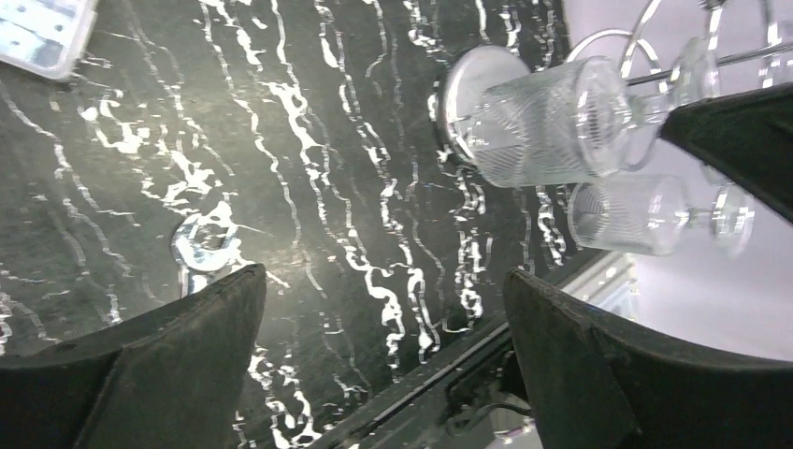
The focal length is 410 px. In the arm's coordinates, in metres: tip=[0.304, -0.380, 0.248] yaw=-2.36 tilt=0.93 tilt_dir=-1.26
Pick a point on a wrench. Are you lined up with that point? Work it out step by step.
Wrench: pixel (202, 261)
Where the gripper would land if lowered straight down: (245, 230)
Gap right in the picture: about -0.035 m
Gap up in the picture: about -0.023 m
Picture right, in the arm's axes = (cos(yaw), sin(yaw)) = (cos(-2.36), sin(-2.36)) = (-0.710, -0.704)
Picture up, in the arm's axes = (-sin(yaw), cos(yaw)) = (0.704, -0.710)
Move = gap right * picture right + gap up * picture up = -0.035 * (-0.710, -0.704) + (-0.023) * (0.704, -0.710) = (0.009, 0.041) m
New position = tip + move = (0.304, -0.380) + (0.009, 0.041) = (0.313, -0.339) m
Length of the move = sqrt(0.009^2 + 0.041^2) = 0.042 m
Lined up (within 0.02 m)? 0.042 >= 0.02, so no
